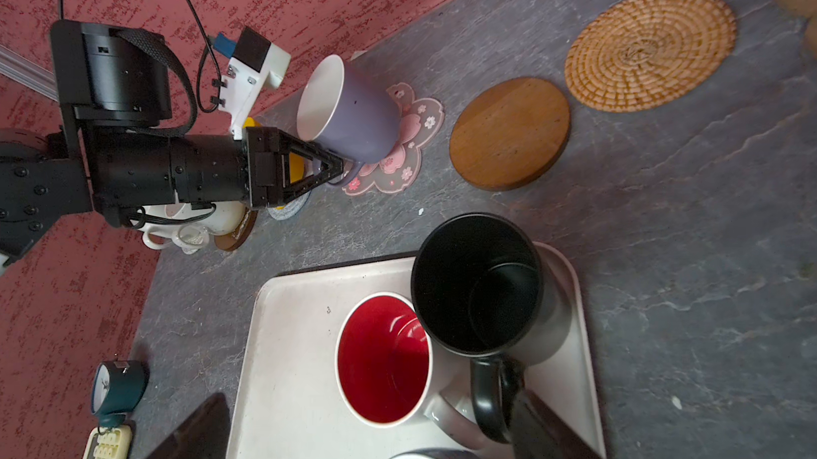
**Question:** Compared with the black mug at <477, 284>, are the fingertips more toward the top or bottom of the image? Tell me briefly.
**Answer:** The fingertips are closer to the bottom edge than the black mug at <477, 284>.

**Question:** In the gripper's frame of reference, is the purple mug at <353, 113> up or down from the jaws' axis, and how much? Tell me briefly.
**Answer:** It's 3.2 cm up in the gripper's frame.

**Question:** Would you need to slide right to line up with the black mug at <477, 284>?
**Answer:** Yes

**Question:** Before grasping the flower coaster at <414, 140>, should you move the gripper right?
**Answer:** Yes

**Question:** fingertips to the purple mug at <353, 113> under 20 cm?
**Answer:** No

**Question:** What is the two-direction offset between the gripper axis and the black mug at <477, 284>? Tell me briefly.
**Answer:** Move 9.4 cm right and 8.2 cm down.

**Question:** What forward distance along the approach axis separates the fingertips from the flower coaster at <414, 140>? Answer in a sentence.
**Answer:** Projected onto the approach axis, the distance from the fingertips to the flower coaster at <414, 140> comes to 33.7 cm.

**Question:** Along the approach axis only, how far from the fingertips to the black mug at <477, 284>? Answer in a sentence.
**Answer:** Counting only the direction the gripper points, the black mug at <477, 284> is ahead of the jaw tips by 17.3 cm.

